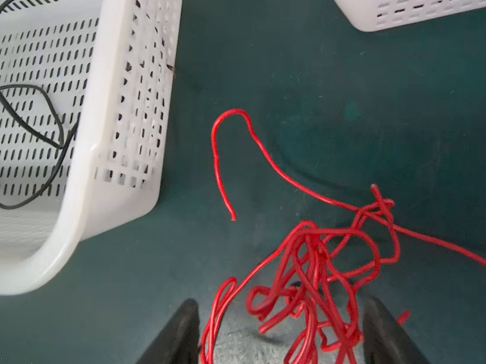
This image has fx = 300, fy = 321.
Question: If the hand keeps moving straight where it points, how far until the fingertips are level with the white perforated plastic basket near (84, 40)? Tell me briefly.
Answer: Something like 25.4 cm.

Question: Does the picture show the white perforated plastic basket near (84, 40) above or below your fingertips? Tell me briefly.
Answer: In the picture, the white perforated plastic basket near (84, 40) is above the fingertips.

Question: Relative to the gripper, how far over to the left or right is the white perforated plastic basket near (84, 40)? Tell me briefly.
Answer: Just about 19.4 cm to the left.

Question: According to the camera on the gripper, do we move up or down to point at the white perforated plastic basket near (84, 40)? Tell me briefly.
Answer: Up.

